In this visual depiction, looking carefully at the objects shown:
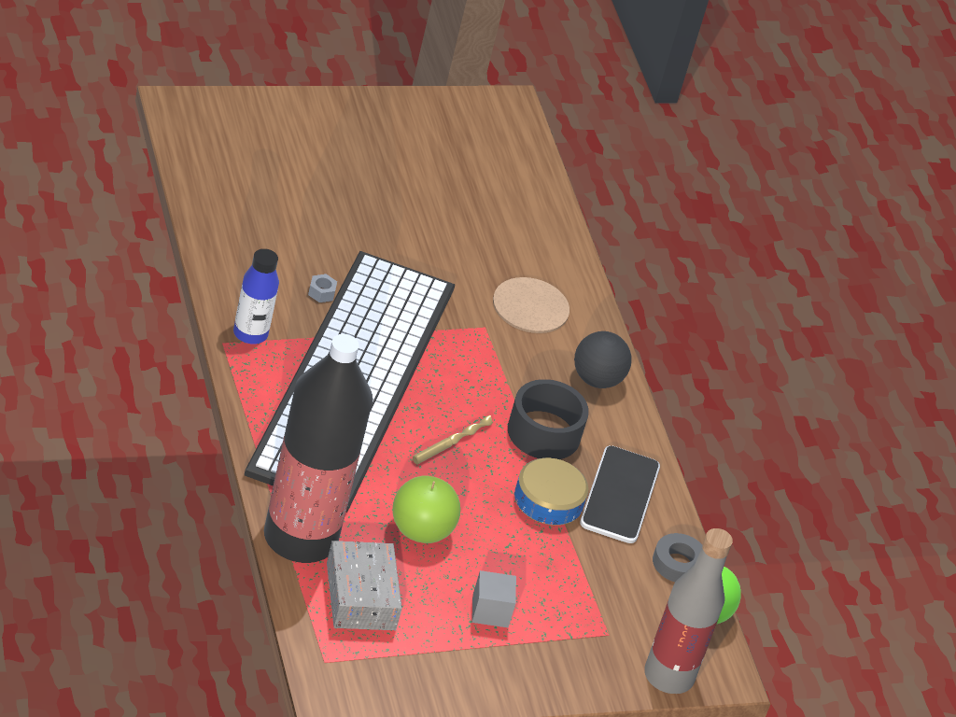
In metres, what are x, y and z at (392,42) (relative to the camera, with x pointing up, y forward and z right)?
(0.570, 5.590, -0.154)

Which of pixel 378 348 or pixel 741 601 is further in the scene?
pixel 741 601

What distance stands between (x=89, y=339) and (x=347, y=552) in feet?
4.754

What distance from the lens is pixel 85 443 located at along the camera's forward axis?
4.723 m

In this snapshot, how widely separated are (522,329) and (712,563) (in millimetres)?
617

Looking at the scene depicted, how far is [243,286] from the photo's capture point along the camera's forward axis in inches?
148.31

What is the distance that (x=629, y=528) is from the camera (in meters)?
3.700

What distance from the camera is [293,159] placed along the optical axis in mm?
4082

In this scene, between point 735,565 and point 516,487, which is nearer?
point 516,487

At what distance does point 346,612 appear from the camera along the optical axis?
11.445 ft

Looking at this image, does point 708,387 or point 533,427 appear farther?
point 708,387

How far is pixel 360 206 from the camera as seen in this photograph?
4040 mm

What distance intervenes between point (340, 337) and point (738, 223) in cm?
211.7

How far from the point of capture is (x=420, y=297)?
12.826ft

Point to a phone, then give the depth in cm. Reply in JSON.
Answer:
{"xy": [620, 494], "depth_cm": 373.9}

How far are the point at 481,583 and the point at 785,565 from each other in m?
1.377

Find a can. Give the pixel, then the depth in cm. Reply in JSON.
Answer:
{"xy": [551, 491], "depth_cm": 368.0}

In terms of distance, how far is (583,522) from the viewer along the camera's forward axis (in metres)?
3.694

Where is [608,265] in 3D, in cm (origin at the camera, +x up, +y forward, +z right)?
(15.8, 526.2, 22.1)
